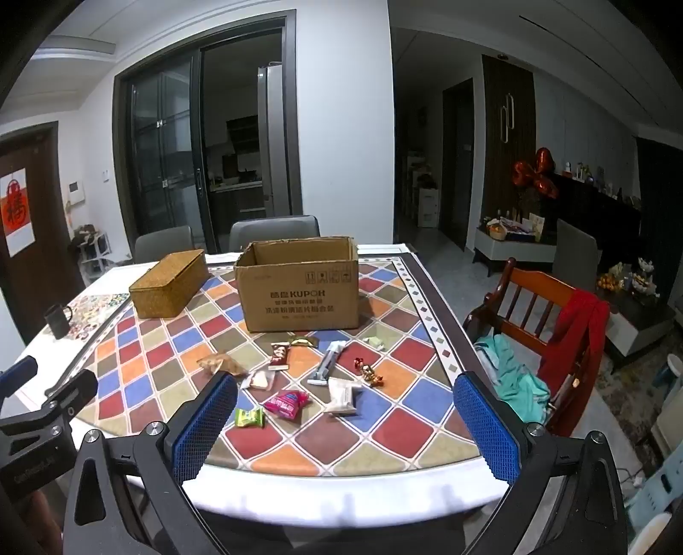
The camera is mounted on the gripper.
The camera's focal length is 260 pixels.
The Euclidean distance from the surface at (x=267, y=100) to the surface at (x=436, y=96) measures 9 feet.
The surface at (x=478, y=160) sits 7 feet from the camera.
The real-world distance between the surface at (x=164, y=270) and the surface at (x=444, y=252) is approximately 9 feet.
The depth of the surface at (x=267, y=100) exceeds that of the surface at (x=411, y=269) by 2 feet.
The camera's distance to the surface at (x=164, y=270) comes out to 2 feet.
